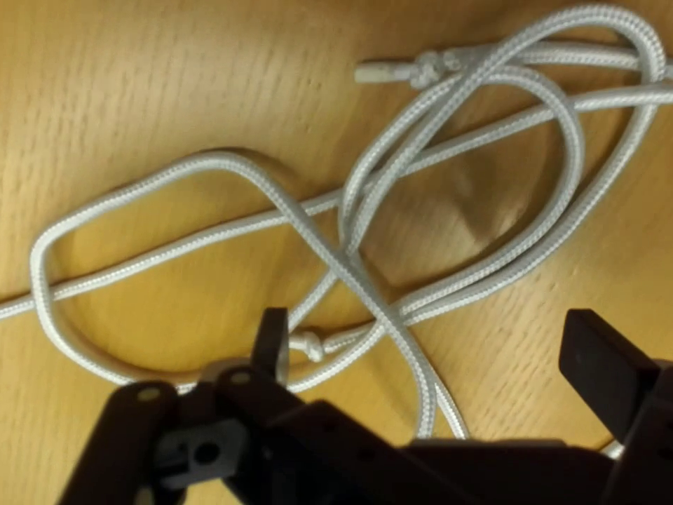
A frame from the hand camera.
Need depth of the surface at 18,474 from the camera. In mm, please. 266 mm
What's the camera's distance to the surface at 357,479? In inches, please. 3.1 in
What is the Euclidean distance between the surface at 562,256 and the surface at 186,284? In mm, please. 151 mm
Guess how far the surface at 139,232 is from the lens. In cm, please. 20.5 cm
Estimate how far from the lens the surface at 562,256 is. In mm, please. 200 mm
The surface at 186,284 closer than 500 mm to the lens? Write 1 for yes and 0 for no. 1
